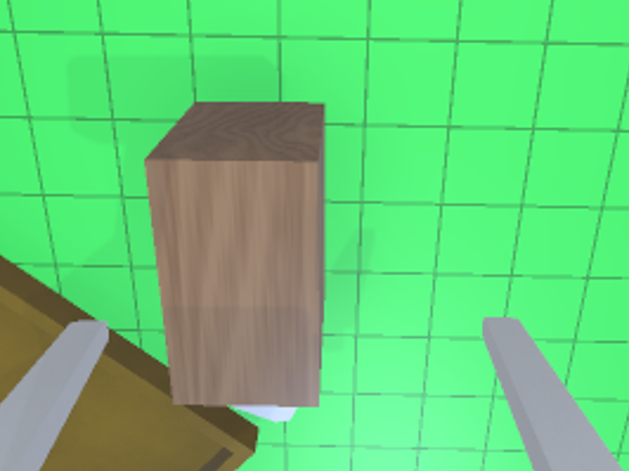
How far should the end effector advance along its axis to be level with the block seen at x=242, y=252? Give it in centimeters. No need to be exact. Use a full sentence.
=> To be level with the block seen at x=242, y=252, the gripper must still advance 6 centimeters.
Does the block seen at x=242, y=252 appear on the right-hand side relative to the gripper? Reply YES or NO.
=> NO
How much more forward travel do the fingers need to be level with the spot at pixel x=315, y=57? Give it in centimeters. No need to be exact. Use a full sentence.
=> The forward offset of the spot at pixel x=315, y=57 from the gripper's fingertips along the tool axis is 13 centimeters.
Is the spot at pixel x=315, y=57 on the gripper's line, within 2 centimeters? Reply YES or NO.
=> NO
